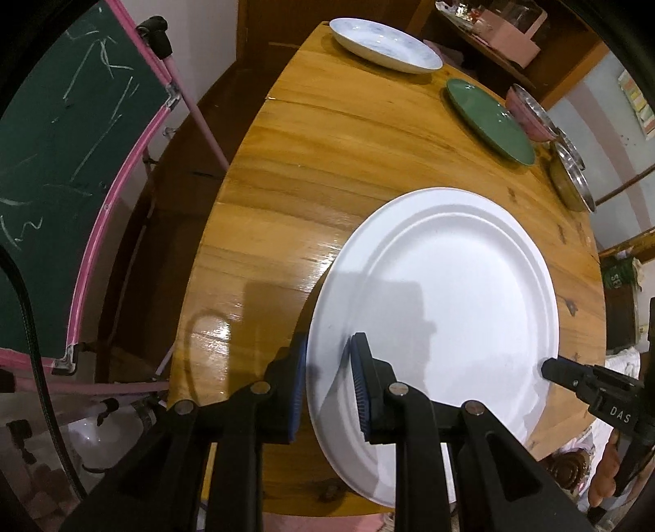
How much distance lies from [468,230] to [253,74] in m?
1.57

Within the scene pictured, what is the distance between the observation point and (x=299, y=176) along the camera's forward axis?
17.5 cm

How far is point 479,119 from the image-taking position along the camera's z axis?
254 millimetres

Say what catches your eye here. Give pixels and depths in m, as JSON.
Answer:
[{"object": "big white plate", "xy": [442, 311], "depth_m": 0.153}]

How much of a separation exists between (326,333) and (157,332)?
0.83 meters

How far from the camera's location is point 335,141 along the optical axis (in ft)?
0.63

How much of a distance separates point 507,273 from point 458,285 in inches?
2.33

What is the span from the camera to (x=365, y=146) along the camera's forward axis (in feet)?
0.64

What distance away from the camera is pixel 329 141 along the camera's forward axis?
190 millimetres

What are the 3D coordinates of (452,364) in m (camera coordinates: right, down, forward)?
(0.086, 0.059, 0.148)

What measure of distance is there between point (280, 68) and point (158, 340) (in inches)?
59.29

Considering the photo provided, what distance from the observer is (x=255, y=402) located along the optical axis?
0.07 meters

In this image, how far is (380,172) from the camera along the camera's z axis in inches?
7.53

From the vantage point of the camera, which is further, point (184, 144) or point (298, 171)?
point (184, 144)

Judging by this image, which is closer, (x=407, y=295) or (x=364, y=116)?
(x=407, y=295)

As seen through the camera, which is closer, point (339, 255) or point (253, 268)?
point (339, 255)

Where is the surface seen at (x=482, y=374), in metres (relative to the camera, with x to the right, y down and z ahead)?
(0.117, 0.072, 0.151)

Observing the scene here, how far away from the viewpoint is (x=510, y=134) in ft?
0.88
